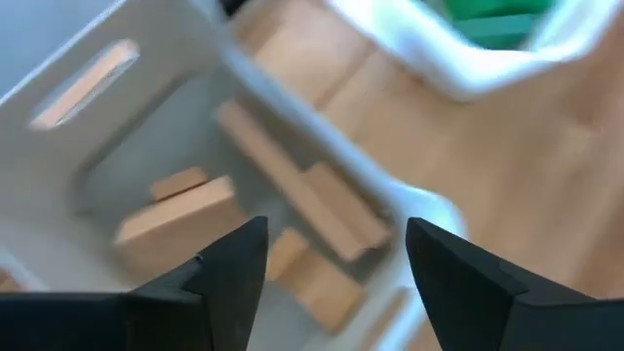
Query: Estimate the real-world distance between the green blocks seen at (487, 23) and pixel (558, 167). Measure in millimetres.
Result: about 123 mm
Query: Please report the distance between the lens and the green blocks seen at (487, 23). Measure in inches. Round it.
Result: about 9 in
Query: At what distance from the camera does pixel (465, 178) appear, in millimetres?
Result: about 234 mm
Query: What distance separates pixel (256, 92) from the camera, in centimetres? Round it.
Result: about 20 cm
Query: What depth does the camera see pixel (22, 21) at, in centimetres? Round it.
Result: about 21 cm
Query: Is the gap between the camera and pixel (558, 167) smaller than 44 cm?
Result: yep
